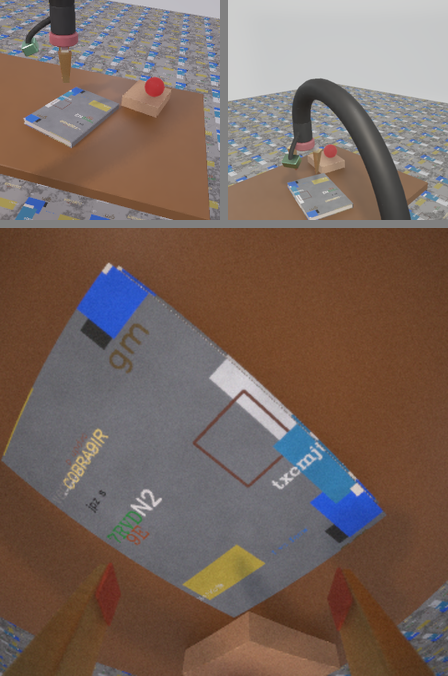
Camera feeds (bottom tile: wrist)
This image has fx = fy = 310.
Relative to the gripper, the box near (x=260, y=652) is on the right.
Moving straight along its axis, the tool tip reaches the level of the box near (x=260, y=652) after 0.08 m.
